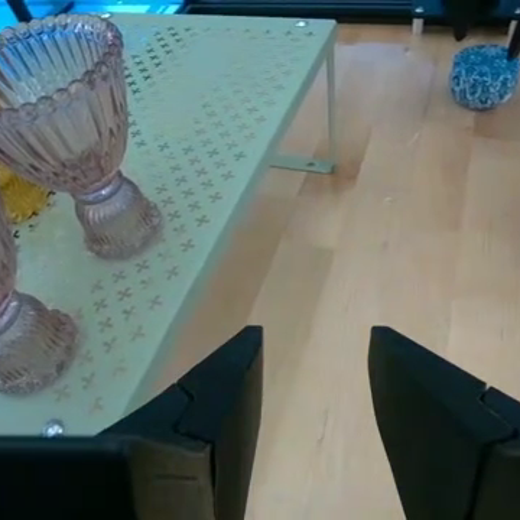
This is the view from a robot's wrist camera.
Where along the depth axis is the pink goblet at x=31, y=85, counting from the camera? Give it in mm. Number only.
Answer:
194
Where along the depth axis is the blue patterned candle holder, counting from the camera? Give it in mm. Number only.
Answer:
435
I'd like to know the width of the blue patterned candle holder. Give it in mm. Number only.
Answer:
59
